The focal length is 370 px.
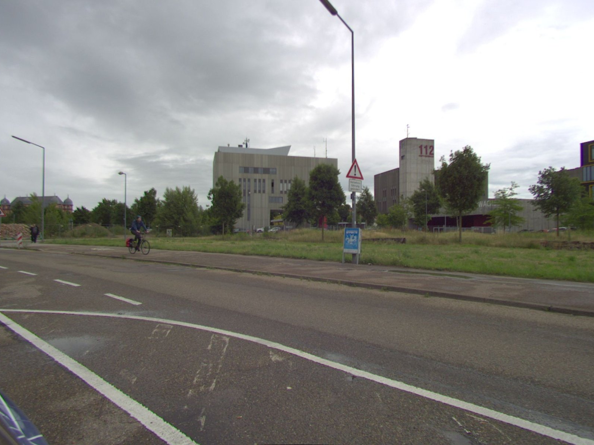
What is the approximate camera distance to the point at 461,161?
24994mm

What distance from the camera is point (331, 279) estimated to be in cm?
926

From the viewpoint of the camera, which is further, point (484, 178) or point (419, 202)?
point (419, 202)

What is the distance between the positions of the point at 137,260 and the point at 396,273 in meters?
11.7

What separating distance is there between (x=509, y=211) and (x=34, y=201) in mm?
66282

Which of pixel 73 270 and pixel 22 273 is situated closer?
pixel 22 273

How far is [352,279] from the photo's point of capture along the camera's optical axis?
911 centimetres

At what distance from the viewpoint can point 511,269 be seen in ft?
32.6

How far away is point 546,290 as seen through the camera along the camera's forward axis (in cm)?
721

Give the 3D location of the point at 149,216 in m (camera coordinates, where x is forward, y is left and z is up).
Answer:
(47.24, 18.81, 0.81)

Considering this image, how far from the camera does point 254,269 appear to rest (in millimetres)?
12051

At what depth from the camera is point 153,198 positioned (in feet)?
158

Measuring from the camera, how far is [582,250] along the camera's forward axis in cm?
1853

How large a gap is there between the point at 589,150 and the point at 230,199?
2449 inches

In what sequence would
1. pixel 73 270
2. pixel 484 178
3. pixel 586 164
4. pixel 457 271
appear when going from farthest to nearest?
pixel 586 164, pixel 484 178, pixel 73 270, pixel 457 271

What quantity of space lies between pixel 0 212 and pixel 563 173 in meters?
47.3

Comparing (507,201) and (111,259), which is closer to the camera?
(111,259)

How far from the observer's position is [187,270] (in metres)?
13.2

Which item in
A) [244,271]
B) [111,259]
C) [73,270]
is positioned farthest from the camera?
[111,259]

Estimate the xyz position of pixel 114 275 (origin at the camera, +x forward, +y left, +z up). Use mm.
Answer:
(11684, 5747, -1615)

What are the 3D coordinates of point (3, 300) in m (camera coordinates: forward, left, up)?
(7.72, 6.10, -1.57)

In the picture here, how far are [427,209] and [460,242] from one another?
3475 cm

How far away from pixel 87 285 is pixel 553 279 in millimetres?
11702
